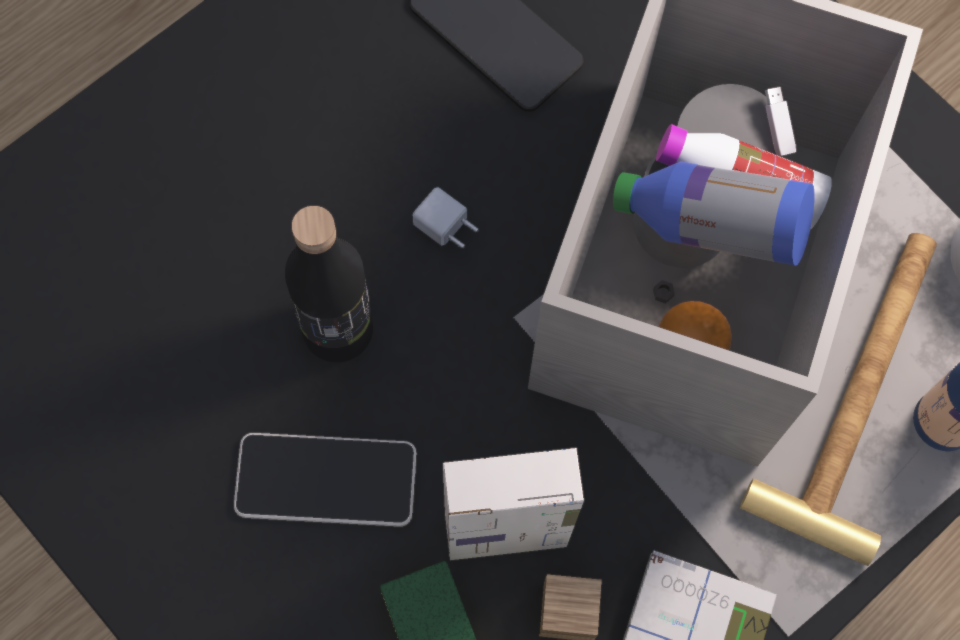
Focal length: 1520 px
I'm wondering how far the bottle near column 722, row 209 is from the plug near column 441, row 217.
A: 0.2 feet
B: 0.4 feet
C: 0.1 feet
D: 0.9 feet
D
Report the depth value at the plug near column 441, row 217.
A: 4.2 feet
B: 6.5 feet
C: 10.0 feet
A
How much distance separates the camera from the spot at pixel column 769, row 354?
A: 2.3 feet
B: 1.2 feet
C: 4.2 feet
C
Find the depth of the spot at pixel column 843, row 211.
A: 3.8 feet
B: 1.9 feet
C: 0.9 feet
A
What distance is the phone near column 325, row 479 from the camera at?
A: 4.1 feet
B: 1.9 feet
A
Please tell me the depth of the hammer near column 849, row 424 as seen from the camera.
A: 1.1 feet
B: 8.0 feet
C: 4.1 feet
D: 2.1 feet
C
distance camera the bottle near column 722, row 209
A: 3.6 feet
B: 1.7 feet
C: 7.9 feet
A
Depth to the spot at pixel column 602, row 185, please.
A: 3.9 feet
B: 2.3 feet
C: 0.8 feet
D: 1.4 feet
A
